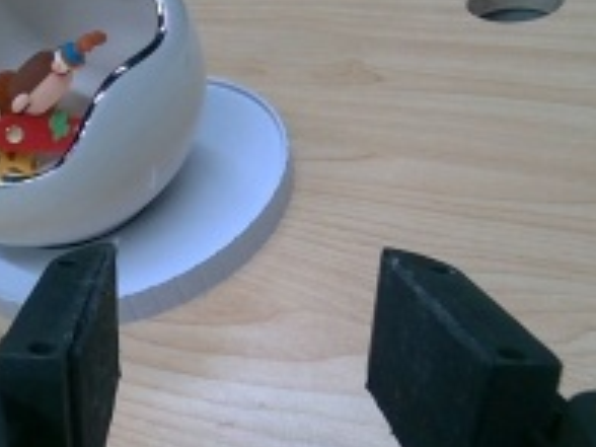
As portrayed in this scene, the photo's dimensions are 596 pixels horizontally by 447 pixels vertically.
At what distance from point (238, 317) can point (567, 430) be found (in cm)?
19.0

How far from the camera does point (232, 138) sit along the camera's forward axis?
0.318 metres

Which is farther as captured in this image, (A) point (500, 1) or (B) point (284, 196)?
(A) point (500, 1)

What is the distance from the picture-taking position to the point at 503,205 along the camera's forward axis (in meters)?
0.283

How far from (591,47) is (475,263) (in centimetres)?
15.9

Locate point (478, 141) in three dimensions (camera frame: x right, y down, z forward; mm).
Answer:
(79, -36, 316)

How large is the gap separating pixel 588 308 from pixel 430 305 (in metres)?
0.173

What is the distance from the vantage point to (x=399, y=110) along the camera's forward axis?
34.0 centimetres

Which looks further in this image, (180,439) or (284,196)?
(284,196)

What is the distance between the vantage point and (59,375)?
69 mm

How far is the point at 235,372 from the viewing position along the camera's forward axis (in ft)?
0.775

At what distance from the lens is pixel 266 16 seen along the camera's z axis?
1.428 feet

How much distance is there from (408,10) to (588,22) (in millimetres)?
95

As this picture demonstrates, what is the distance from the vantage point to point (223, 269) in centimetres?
26.7

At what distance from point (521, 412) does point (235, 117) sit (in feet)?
0.884

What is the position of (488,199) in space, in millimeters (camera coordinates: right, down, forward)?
(76, -9, 287)

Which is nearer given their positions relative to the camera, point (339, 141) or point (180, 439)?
point (180, 439)

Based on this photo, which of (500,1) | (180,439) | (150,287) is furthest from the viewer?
(500,1)

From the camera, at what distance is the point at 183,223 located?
0.911ft

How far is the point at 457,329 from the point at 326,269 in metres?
0.186

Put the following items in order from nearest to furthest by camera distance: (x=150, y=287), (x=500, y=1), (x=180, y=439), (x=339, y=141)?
(x=180, y=439) → (x=150, y=287) → (x=339, y=141) → (x=500, y=1)

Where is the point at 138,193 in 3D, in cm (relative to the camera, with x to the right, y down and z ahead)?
(-6.2, -1.2, 25.3)

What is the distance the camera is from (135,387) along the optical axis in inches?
9.26
